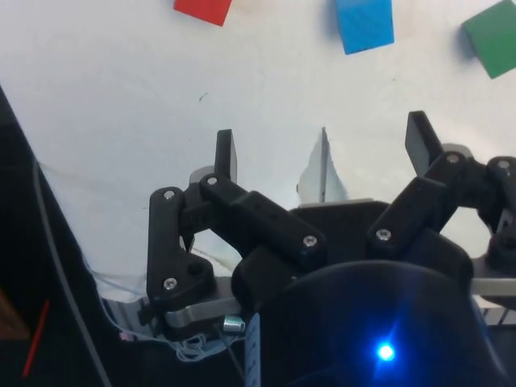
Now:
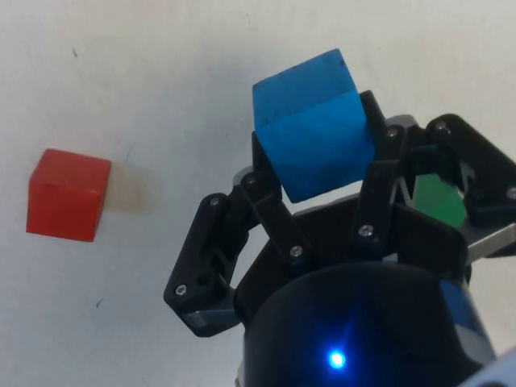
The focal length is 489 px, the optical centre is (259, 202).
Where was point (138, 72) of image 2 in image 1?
out of view
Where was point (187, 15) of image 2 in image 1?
out of view
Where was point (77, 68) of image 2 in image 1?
out of view
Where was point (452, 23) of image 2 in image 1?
out of view
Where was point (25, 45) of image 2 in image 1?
out of view
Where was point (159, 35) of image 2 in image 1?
out of view
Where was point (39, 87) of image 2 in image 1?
out of view
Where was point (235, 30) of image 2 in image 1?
out of view
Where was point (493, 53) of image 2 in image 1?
out of view
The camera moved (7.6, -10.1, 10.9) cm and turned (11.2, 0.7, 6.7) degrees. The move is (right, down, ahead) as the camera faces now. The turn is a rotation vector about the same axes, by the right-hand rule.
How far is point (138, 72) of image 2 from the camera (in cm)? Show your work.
Match in image 1: out of view, so can't triangulate
Depth by eye ~ 36.4 cm
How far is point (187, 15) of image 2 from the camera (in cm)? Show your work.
Match in image 1: out of view, so can't triangulate
Depth by eye ~ 34.5 cm
